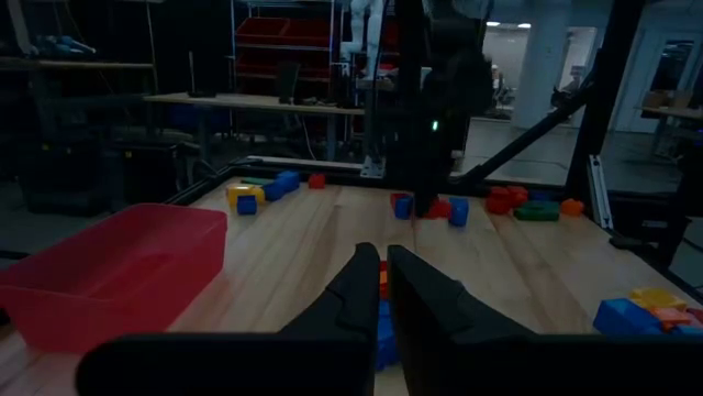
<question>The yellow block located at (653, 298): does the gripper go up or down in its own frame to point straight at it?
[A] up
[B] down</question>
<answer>B</answer>
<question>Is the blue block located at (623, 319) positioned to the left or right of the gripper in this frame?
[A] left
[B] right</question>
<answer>B</answer>
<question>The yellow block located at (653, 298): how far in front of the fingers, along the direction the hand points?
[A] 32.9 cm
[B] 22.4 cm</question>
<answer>B</answer>
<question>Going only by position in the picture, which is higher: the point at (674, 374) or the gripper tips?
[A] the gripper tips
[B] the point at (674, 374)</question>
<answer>A</answer>
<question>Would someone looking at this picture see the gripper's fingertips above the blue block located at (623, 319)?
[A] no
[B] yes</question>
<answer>B</answer>
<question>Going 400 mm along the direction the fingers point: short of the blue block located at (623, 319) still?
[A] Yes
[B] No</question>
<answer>B</answer>
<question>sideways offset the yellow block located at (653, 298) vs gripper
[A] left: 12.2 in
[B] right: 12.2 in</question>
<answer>B</answer>
